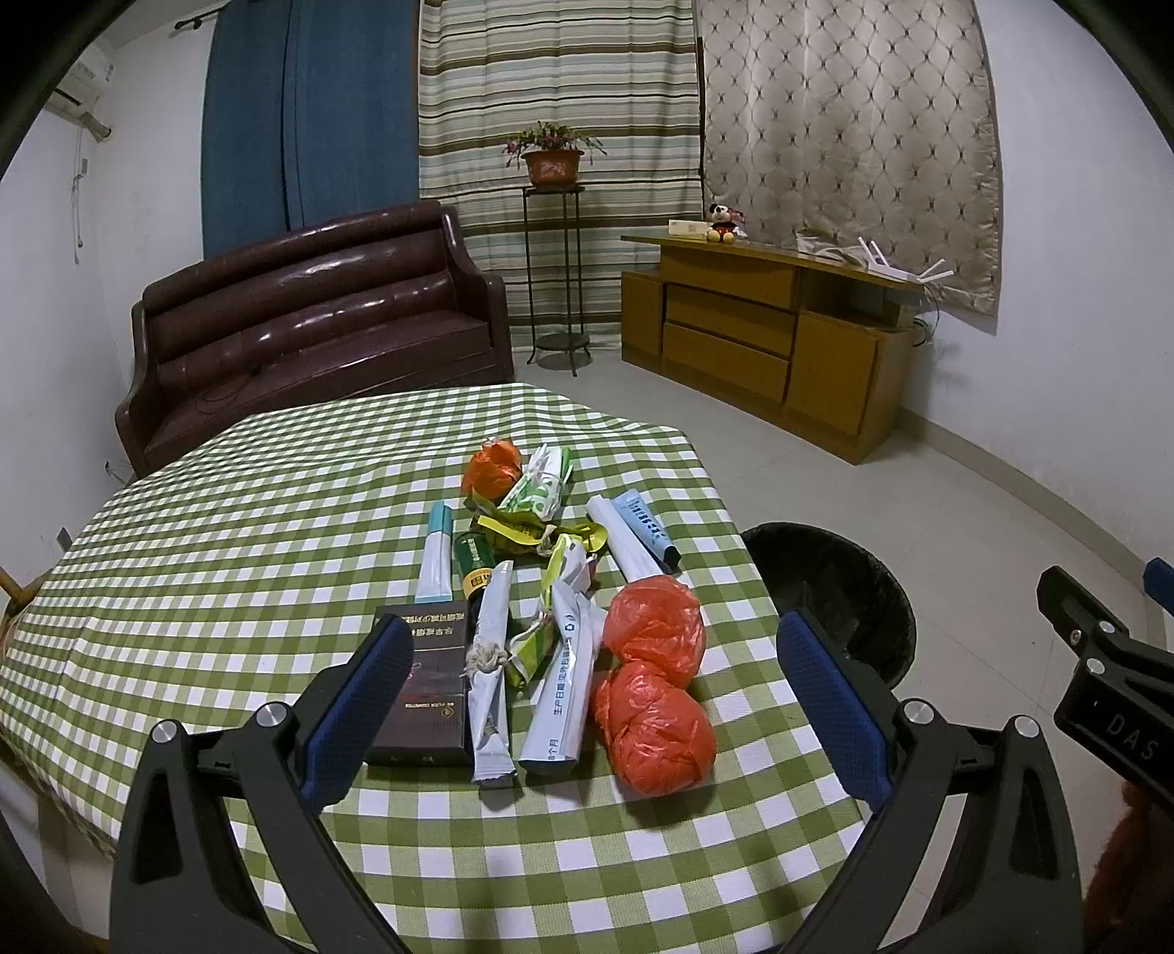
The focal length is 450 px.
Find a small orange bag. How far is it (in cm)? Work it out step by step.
Position in the image: (492, 470)
Opposite edges: (485, 500), (502, 439)
Span in pixels = √((502 - 485)² + (500 - 439)²) = 63 px
True span ≈ 4.6 cm
Distance from the camera = focal length · true span / span in pixels = 450 · 4.6 / 63 = 32.9 cm
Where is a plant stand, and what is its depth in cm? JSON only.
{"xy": [564, 341], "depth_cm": 220.9}
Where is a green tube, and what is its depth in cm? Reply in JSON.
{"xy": [473, 564], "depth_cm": 24.4}
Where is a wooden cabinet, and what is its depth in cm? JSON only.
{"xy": [771, 337], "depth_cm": 149.7}
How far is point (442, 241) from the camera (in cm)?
200.3
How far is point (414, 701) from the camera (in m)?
0.172
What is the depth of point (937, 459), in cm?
145.5
